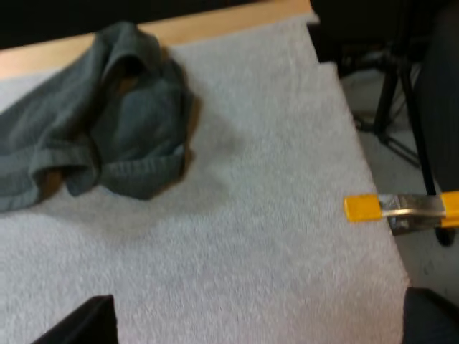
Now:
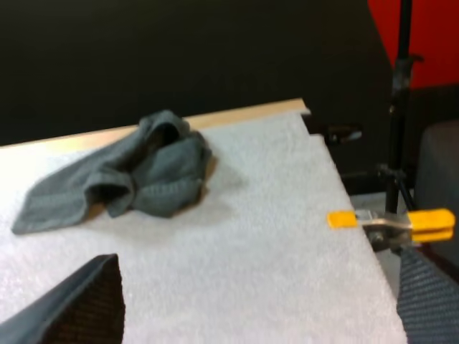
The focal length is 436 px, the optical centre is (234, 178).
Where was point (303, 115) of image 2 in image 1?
[310, 26]
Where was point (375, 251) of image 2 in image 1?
[396, 234]
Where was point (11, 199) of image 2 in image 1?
out of view
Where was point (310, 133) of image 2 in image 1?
[319, 61]
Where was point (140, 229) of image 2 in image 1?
[113, 217]
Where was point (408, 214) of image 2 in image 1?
[441, 196]
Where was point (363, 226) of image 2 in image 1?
[389, 218]
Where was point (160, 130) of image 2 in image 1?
[121, 63]
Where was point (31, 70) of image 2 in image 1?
out of view
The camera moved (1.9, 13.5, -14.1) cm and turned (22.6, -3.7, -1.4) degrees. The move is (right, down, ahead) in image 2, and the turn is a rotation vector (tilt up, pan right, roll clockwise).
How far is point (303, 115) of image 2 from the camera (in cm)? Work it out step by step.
Match in image 1: (310, 26)
Lens distortion: small
With the camera's turn undone = (310, 26) rotated by (-22.6, 3.7, 1.4) degrees = (336, 205)
Parallax in y = 205 − 115 = 90 px
Pixels from centre = 205 − 178 = 27 px
Depth = (focal length × move down − pixels from centre × move ahead) / parallax = (436 × 13.5 − 27 × (-14.1)) / 90 = (5886 − (-380.7)) / 90 = 6266.7 / 90 = 69.6 cm
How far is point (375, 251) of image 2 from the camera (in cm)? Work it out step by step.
Match in image 1: (396, 234)
Lens distortion: small
With the camera's turn undone = (396, 234) rotated by (-22.6, 3.7, 1.4) degrees = (452, 439)
Parallax in y = 439 − 251 = 188 px
Pixels from centre = 439 − 178 = 261 px
Depth = (focal length × move down − pixels from centre × move ahead) / parallax = (436 × 13.5 − 261 × (-14.1)) / 188 = (5886 − (-3680.1)) / 188 = 9566.1 / 188 = 50.9 cm
